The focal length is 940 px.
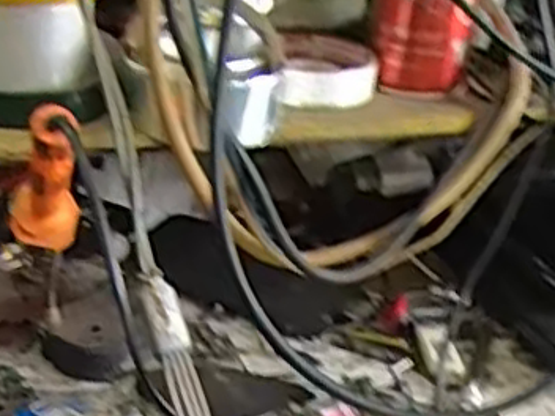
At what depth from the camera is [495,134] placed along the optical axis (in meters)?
0.583

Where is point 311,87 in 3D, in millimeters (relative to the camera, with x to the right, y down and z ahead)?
(19, -71, 571)

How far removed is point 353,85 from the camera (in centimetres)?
59.3

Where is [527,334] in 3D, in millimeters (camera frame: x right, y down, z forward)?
(162, 84, 630)

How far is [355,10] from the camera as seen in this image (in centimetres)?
65.1

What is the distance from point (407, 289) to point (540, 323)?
3.50 inches

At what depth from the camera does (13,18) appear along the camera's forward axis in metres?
0.507

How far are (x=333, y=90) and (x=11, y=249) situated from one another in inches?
10.44

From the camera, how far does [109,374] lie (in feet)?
1.808

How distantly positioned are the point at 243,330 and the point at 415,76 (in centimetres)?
19.7

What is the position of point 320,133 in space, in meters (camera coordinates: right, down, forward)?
(0.024, -0.043, 0.557)

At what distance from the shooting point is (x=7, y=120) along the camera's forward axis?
520 mm

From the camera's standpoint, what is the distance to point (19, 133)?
0.512 m

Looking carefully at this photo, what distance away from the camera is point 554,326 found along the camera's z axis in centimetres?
62.9

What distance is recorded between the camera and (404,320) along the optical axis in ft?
2.052
